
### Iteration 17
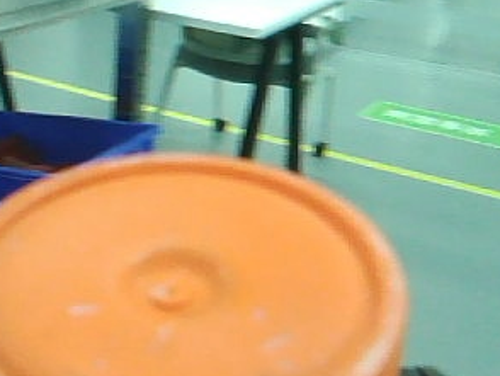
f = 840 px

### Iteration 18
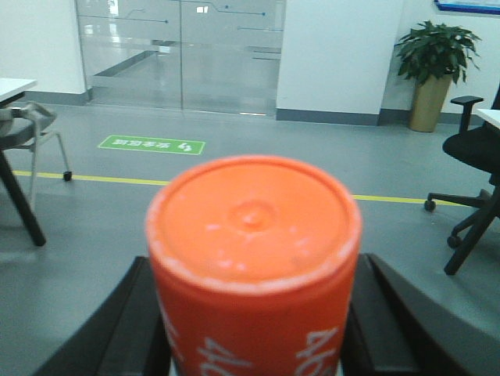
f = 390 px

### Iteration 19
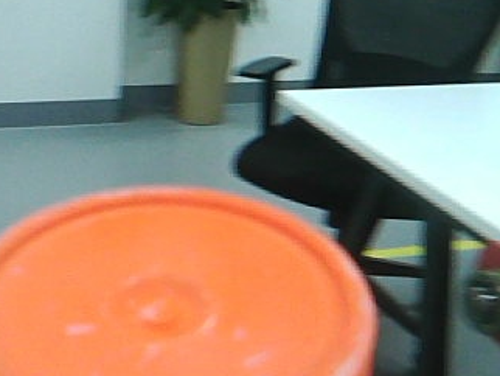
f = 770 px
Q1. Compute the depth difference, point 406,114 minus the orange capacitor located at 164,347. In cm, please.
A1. 144.6 cm

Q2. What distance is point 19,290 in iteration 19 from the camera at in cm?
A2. 8.3 cm

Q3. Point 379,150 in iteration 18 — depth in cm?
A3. 313.1 cm

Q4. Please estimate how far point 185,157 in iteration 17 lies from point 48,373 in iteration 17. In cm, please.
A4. 3.5 cm

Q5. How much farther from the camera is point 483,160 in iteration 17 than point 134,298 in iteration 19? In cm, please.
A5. 442.4 cm

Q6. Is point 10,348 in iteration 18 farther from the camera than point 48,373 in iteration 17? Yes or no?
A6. Yes

